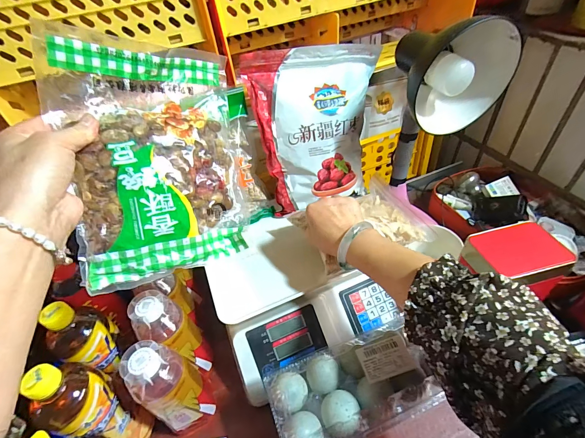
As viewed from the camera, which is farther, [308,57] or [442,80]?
[308,57]

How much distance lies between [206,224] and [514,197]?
1.665ft

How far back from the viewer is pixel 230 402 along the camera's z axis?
437mm

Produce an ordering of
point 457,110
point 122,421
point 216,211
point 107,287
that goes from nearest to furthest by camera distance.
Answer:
point 107,287, point 216,211, point 122,421, point 457,110

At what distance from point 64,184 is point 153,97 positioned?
0.416 ft

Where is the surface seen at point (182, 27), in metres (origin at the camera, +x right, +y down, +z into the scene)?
(-0.148, -0.257, 0.400)

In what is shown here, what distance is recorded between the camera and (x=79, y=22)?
0.36 metres

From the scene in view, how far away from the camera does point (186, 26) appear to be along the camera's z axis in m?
0.40

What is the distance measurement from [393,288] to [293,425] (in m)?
0.17

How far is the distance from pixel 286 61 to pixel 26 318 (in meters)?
0.43

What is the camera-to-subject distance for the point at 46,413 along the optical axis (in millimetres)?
294

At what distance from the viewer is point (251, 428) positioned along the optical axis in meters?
0.41

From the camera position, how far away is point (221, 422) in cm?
41.9

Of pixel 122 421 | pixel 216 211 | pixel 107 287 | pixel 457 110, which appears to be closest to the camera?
pixel 107 287

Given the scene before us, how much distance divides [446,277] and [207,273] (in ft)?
1.12

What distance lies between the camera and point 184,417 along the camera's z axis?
380mm

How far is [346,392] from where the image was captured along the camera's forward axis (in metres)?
0.32

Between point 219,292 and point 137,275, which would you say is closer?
point 137,275

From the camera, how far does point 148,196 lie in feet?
0.90

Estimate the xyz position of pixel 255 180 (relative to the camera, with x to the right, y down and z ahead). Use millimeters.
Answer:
(-66, -69, 533)

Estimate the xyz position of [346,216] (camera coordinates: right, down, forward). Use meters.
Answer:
(0.071, -0.004, 0.394)

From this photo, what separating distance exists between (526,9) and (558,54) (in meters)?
0.11

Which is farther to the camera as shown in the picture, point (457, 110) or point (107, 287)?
point (457, 110)
